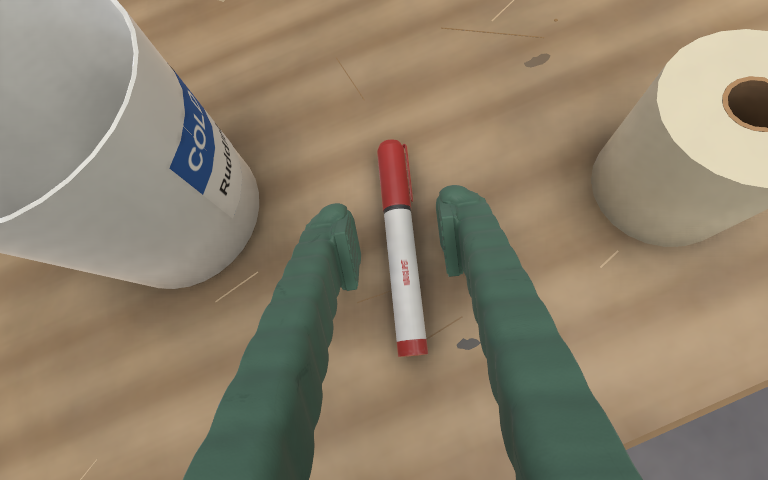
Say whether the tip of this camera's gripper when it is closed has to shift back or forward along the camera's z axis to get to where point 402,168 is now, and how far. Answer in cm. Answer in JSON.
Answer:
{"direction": "forward", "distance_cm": 2.3}

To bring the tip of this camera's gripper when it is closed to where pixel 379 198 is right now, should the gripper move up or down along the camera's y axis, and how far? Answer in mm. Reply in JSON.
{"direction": "up", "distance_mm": 23}

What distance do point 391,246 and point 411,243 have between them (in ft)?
0.040

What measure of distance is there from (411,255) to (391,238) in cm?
1.6

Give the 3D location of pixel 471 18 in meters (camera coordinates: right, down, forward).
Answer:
(0.066, -0.167, 0.305)

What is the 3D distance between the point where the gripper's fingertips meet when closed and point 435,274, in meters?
0.038

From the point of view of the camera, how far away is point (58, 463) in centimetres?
24.1

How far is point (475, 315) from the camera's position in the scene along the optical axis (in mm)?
153

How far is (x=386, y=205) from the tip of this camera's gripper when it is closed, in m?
0.023

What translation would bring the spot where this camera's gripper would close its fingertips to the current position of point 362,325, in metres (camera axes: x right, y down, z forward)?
(-0.021, 0.057, 0.010)

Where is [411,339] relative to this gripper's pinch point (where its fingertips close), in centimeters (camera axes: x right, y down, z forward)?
(0.7, 5.9, -1.2)

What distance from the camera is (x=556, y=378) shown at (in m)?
0.087

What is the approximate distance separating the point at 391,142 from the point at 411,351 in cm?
13.0

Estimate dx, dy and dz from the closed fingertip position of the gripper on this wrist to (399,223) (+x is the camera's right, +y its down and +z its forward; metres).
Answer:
(0.002, -0.005, 0.009)

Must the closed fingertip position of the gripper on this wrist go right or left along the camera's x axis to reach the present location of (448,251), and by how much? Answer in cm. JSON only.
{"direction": "right", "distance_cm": 2.4}

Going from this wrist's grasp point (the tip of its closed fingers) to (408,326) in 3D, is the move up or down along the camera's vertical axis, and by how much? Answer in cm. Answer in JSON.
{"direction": "down", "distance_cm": 5.3}

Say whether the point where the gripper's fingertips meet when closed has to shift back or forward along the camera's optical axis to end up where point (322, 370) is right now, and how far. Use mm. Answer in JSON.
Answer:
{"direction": "back", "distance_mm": 96}

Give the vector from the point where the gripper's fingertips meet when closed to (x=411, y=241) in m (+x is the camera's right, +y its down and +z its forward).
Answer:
(0.009, 0.006, 0.008)

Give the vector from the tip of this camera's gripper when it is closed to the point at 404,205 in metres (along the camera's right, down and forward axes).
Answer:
(0.005, -0.016, 0.014)

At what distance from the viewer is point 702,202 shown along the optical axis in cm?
18.4
